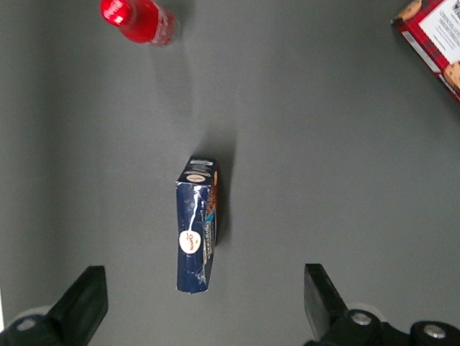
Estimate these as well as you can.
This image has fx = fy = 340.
Prompt: Q: lateral offset of the cookie box @ 198,236 from the end effector's fingertips. I need it in centimetres.
Response: left 1.9 cm

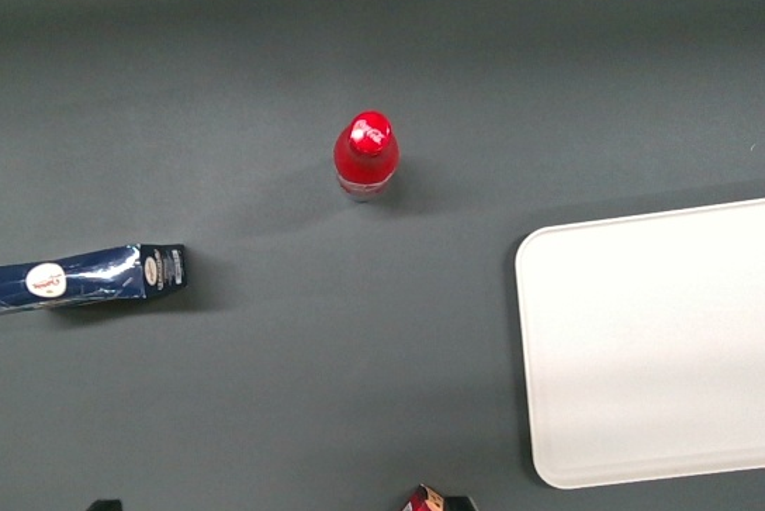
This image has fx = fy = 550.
Prompt: Q: lateral offset of the cookie box @ 69,282 from the end effector's fingertips. I need it in centimetres.
Response: left 18.1 cm

